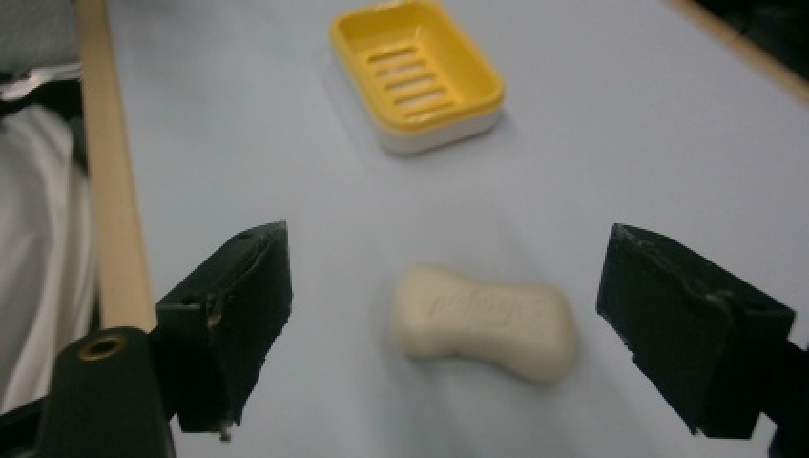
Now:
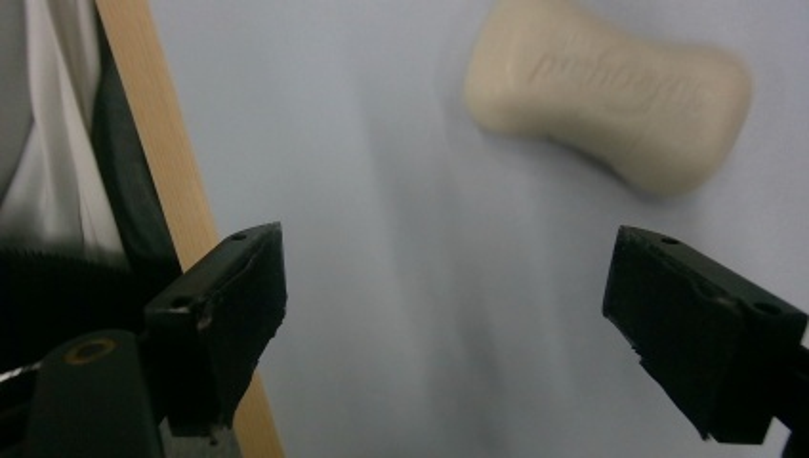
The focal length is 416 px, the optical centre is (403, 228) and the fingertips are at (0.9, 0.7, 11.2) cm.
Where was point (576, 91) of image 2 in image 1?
[462, 316]
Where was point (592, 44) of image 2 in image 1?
[464, 288]
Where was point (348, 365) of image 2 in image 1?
out of view
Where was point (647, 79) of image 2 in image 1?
[503, 303]
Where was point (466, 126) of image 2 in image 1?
[397, 359]
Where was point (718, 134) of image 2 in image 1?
[558, 329]
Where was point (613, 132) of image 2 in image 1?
[494, 339]
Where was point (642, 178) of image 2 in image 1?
[528, 369]
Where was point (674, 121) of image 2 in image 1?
[529, 325]
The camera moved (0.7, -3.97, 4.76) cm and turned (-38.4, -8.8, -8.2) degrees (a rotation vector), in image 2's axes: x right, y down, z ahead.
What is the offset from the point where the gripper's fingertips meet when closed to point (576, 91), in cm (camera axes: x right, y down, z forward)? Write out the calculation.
Match in image 1: (462, 316)
Lens distortion: small
With the camera's turn undone = (462, 316) rotated by (38.4, 8.8, 8.2) degrees = (547, 34)
Parallax in y = 34 − 91 = -57 px
Pixels from centre = 34 − 228 = -194 px
Depth = (focal length × move down − pixels from centre × move ahead) ÷ parallax = (416 × (-3.97) − (-194) × 4.76) ÷ (-57) = (-1651.52 − (-923.44)) ÷ (-57) = -728.08 ÷ (-57) = 12.8 cm
Right of the camera = (x − centre x) × depth ÷ focal length = (576 − 403) × 12.8 ÷ 416 = 5.3 cm
Down from the camera = (y − centre y) × depth ÷ focal length = (91 − 228) × 12.8 ÷ 416 = -4.2 cm
Offset = (right, down, depth) − fingertips = (5.3, -4.2, 12.8) − (0.9, 0.7, 11.2) = (4.4, -4.9, 1.6) cm
If I closed now, would that point be between the fingertips? no
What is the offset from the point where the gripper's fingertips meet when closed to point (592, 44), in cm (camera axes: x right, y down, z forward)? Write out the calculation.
Match in image 1: (464, 288)
Lens distortion: small
With the camera's turn undone = (464, 288) rotated by (38.4, 8.8, 8.2) degrees = (559, -1)
Parallax in y = -1 − 44 = -45 px
Pixels from centre = -1 − 228 = -229 px
Depth = (focal length × move down − pixels from centre × move ahead) ÷ parallax = (416 × (-3.97) − (-229) × 4.76) ÷ (-45) = (-1651.52 − (-1090.04)) ÷ (-45) = -561.48 ÷ (-45) = 12.5 cm
Right of the camera = (x − centre x) × depth ÷ focal length = (592 − 403) × 12.5 ÷ 416 = 5.7 cm
Down from the camera = (y − centre y) × depth ÷ focal length = (44 − 228) × 12.5 ÷ 416 = -5.5 cm
Offset = (right, down, depth) − fingertips = (5.7, -5.5, 12.5) − (0.9, 0.7, 11.2) = (4.8, -6.2, 1.3) cm
If I closed now, would that point be between the fingertips? no
